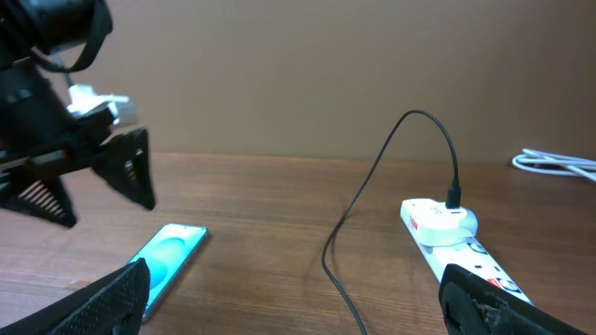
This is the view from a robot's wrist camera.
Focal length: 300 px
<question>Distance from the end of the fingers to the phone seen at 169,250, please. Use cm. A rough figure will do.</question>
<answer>approximately 33 centimeters</answer>
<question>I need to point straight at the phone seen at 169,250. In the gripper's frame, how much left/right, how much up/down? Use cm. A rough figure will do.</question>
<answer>16 centimeters to the left and 18 centimeters down</answer>
